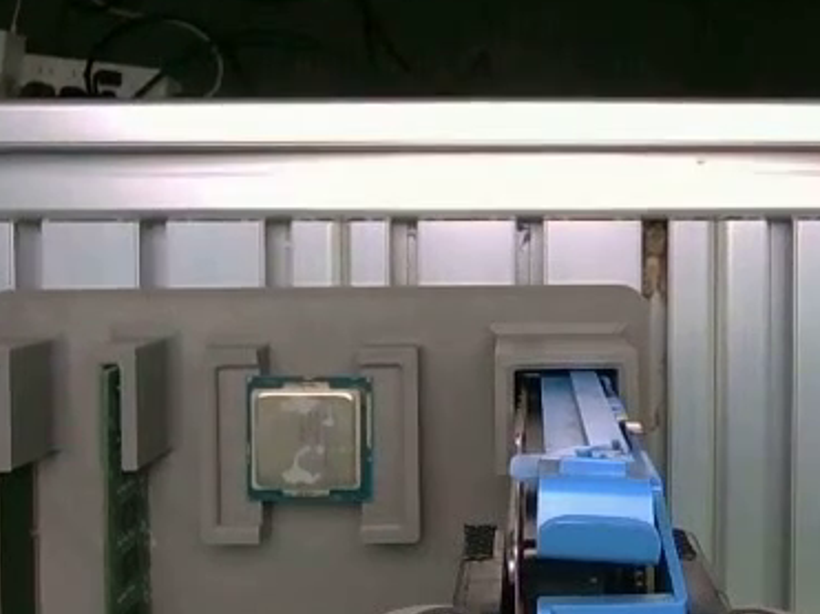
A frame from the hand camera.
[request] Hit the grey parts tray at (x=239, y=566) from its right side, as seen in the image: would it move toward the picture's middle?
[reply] no
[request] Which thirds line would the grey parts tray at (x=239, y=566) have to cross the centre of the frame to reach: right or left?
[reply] right
